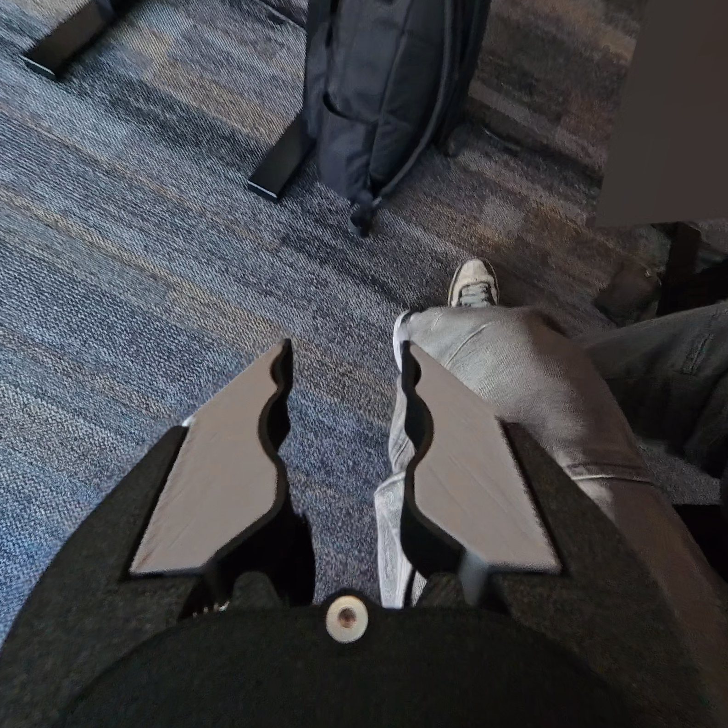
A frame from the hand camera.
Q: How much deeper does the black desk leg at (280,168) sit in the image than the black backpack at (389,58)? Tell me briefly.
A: Estimated 24.4 cm.
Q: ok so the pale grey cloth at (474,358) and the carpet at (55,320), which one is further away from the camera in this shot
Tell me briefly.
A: Looks like the carpet.
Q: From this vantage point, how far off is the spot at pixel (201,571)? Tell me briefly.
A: Approximately 5.9 cm.
